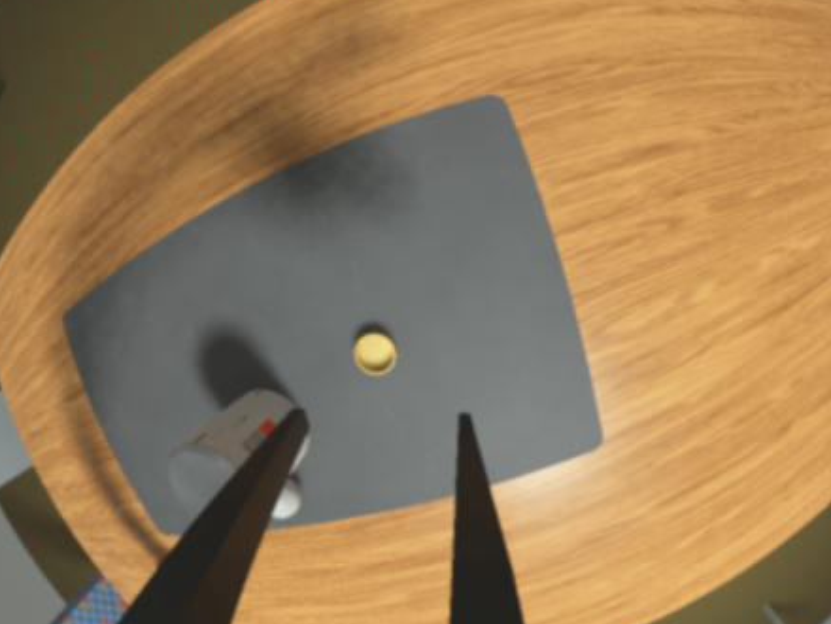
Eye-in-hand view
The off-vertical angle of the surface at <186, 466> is 90 deg.
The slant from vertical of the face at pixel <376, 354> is 89 deg.
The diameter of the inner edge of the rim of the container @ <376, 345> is 1 inch.
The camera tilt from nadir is 10 deg.
